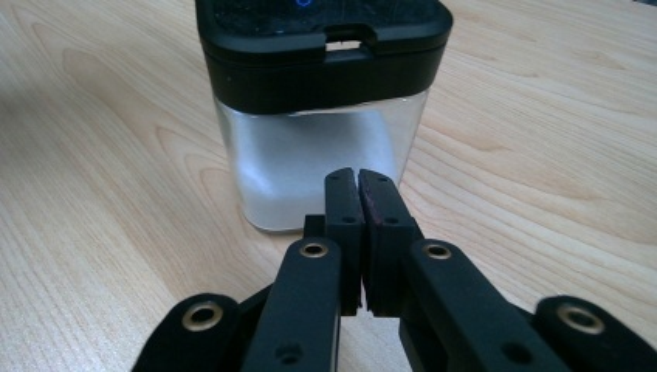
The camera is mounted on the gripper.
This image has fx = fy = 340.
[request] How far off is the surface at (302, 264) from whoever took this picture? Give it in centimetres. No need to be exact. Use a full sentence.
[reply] Relative to the camera, the surface at (302, 264) sits at a depth of 7 cm.
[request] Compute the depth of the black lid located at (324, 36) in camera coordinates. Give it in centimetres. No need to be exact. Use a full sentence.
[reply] In camera coordinates, the black lid located at (324, 36) has a depth of 9 cm.
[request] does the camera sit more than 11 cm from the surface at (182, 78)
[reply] yes
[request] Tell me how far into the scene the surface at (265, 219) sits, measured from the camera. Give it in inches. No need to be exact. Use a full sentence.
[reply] The surface at (265, 219) sits 5 in from the camera.
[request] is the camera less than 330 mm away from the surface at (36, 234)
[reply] yes
